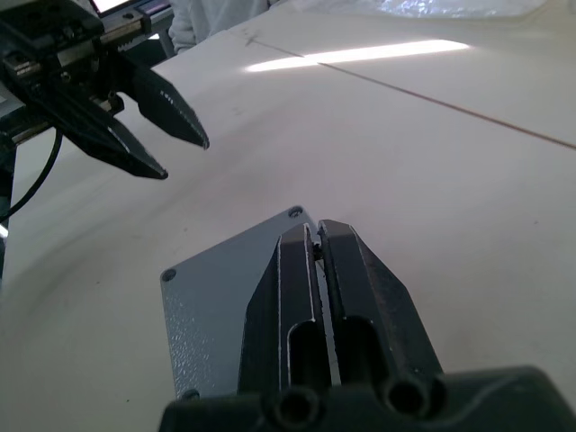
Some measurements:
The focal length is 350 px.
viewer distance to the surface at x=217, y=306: 5 inches.
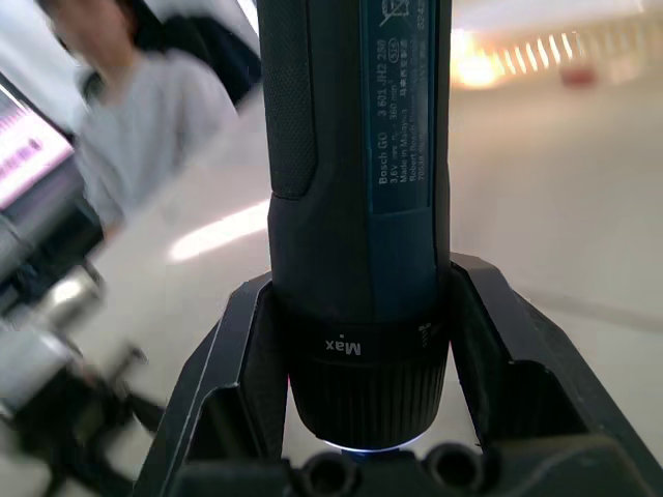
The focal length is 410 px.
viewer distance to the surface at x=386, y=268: 3 inches.
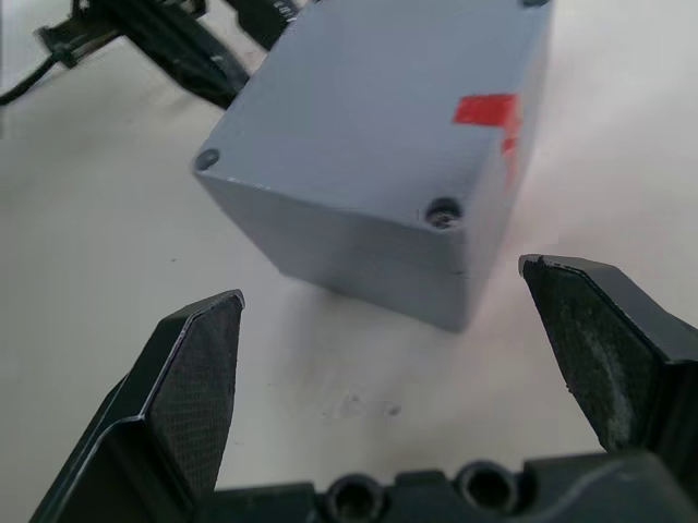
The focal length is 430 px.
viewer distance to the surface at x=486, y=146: 3 inches.
